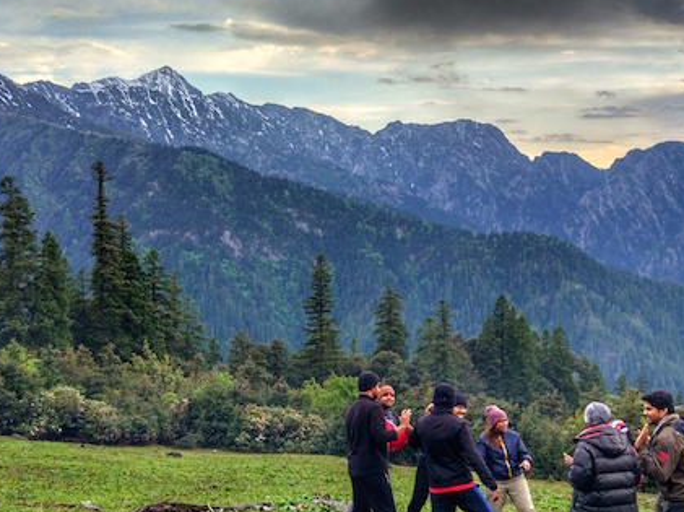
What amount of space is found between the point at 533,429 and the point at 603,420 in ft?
114

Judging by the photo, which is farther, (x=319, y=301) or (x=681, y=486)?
(x=319, y=301)

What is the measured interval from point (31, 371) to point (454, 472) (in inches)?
1317

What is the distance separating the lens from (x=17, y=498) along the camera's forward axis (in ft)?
60.2

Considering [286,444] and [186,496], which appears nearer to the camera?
[186,496]

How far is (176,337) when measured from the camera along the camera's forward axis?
73.7 meters

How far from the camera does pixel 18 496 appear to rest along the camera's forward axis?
61.0ft

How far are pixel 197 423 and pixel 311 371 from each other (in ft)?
109

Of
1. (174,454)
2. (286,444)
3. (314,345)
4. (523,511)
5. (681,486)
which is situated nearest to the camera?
(681,486)

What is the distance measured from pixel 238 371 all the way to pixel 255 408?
21.5 m

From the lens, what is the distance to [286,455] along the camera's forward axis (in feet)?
120

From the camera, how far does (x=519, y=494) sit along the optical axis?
13.6 m

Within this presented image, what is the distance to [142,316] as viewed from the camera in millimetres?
63217

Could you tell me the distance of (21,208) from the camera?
60.8 meters

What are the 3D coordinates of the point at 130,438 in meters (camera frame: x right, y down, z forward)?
(-11.32, 9.77, 37.71)

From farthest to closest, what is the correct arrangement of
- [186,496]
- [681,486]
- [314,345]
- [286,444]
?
[314,345] → [286,444] → [186,496] → [681,486]

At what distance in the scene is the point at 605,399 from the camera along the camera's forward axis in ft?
253

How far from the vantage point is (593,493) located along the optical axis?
10.7m

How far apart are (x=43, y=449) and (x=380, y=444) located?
2287 cm

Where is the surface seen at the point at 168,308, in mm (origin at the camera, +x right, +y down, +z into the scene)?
(-18094, 5461, 73851)

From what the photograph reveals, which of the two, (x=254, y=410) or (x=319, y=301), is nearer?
(x=254, y=410)

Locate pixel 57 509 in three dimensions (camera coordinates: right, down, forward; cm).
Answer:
(-676, 603, 1659)

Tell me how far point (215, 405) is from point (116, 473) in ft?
56.0
